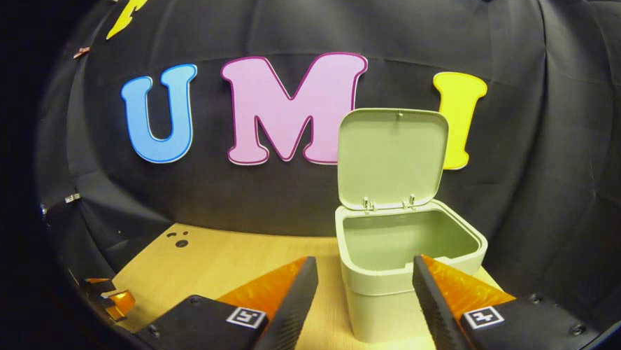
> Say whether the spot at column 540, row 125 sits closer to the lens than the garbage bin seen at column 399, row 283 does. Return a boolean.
false
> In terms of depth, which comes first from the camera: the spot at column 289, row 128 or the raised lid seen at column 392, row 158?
the raised lid seen at column 392, row 158
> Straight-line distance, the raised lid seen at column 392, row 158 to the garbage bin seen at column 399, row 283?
225 millimeters
